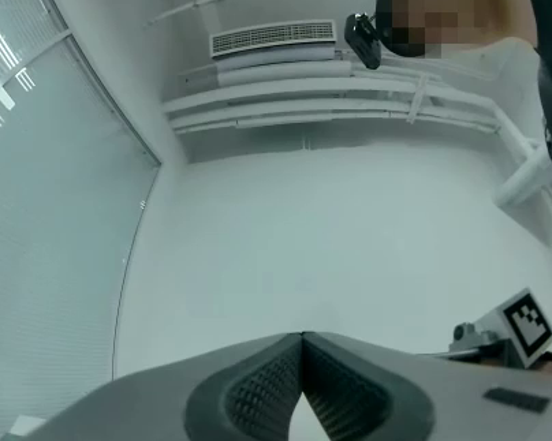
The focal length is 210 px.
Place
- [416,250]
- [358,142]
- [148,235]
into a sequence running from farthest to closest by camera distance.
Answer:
[358,142] → [148,235] → [416,250]

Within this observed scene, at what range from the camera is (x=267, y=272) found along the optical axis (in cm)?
118.1

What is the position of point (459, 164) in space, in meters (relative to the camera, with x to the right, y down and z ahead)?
(1.584, -0.510, 1.367)

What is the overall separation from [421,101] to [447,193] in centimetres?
81.4

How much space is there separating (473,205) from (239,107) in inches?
78.73

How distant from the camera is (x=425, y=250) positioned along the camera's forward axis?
1.06 meters

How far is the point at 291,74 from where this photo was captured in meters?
1.41

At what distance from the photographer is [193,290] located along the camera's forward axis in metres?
1.21

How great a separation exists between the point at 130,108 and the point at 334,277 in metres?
1.79

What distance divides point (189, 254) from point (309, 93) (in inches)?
60.80

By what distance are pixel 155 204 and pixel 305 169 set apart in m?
1.15

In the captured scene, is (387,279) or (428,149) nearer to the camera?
(387,279)

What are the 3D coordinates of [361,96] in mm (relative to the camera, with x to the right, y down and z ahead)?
(692, -1051, 1487)

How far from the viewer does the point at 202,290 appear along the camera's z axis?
1.20m

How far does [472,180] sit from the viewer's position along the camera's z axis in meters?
1.25

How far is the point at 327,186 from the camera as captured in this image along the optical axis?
1439 mm

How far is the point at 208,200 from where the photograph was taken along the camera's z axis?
157.0cm

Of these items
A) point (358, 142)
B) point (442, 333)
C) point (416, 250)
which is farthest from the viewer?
point (358, 142)

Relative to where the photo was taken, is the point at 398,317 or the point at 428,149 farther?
the point at 428,149

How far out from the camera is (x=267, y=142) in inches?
71.76

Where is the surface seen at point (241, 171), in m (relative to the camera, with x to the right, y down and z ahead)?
(-0.289, -0.405, 1.673)

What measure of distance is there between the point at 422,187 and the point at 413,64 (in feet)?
3.87

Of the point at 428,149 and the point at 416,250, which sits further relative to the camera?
the point at 428,149
